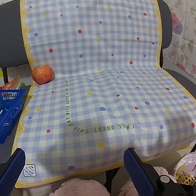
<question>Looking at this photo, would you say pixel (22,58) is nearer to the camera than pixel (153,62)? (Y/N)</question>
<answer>Y</answer>
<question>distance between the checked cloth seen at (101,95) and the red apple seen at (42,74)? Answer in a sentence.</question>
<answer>The checked cloth seen at (101,95) and the red apple seen at (42,74) sit about 0.226 m from each other.</answer>
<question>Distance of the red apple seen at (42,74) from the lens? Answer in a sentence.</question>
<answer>The distance between the lens and the red apple seen at (42,74) is 0.461 m.</answer>
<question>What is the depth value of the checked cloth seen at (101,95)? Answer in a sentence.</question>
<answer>The camera sees the checked cloth seen at (101,95) at a depth of 0.403 m.</answer>
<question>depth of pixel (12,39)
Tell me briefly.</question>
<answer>The camera sees pixel (12,39) at a depth of 0.413 m.</answer>
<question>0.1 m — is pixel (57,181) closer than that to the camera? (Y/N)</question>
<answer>N</answer>
